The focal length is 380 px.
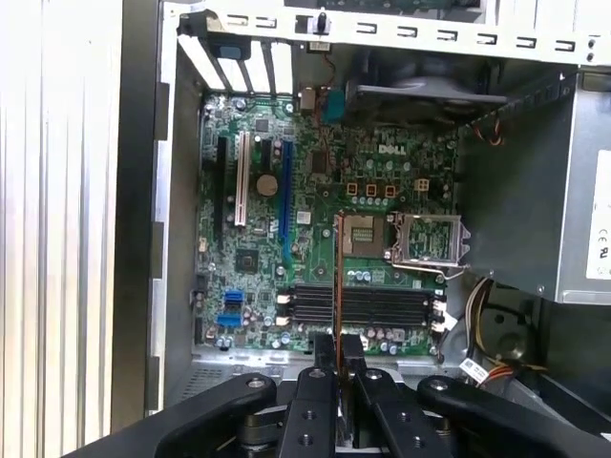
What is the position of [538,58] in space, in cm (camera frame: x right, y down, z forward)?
(12.8, -9.6, 20.5)

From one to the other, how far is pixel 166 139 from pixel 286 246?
7.08 inches

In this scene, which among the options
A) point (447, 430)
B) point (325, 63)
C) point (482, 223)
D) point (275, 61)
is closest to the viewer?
point (447, 430)

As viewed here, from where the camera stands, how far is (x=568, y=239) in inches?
9.00

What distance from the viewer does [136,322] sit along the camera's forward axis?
20.9 cm

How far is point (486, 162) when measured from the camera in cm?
32.5

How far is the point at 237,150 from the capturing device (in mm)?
356

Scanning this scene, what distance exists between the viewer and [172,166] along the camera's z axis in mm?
213

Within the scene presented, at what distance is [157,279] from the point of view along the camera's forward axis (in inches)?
8.35

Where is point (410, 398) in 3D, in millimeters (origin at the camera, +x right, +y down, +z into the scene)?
(28, 44, 100)

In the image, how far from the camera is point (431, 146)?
36.4 centimetres

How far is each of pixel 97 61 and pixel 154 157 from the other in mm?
230

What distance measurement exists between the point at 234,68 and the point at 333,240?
17.5 centimetres

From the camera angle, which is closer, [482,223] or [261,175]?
[482,223]

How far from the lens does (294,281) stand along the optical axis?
1.206ft

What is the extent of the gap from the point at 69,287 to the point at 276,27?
0.322 metres

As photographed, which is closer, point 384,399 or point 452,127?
point 384,399
